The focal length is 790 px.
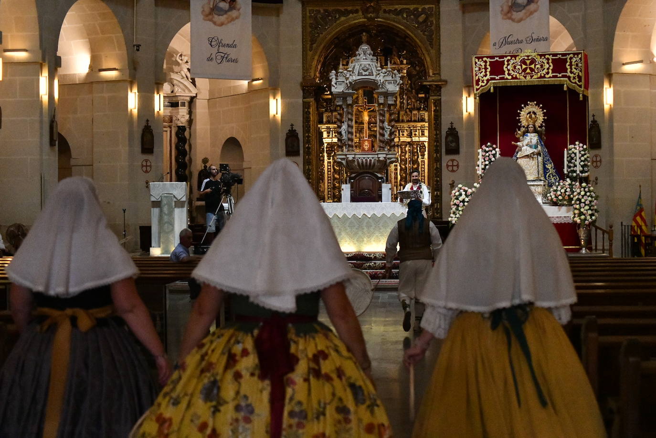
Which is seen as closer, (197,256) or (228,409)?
(228,409)

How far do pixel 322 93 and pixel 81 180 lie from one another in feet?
50.9

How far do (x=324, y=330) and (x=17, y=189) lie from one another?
1324cm

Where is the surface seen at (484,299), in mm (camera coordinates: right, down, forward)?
(698, 359, 3502)

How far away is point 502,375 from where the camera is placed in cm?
340

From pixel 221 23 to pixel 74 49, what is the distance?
5.33 m

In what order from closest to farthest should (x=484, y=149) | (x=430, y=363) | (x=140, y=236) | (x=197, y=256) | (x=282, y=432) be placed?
(x=282, y=432)
(x=430, y=363)
(x=197, y=256)
(x=484, y=149)
(x=140, y=236)

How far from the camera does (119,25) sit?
17.1m

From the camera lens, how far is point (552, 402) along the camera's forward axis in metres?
3.38

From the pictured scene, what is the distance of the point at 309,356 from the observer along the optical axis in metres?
2.90

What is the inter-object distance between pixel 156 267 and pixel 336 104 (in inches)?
338

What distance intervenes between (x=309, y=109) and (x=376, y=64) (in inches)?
99.9

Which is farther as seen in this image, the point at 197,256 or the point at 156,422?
the point at 197,256

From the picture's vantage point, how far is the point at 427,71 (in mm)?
18406

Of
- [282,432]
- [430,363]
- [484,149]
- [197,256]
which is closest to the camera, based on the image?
[282,432]

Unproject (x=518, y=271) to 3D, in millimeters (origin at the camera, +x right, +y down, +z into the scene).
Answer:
(850, 233, 3506)

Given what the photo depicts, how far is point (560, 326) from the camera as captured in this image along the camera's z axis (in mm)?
3527

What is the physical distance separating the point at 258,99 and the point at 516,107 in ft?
20.6

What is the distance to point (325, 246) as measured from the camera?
2980 millimetres

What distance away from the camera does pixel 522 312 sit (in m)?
3.51

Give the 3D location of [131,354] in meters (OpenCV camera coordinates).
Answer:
(-0.89, 0.61, 3.56)

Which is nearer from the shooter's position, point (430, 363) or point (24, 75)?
point (430, 363)

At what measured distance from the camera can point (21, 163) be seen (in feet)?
48.8
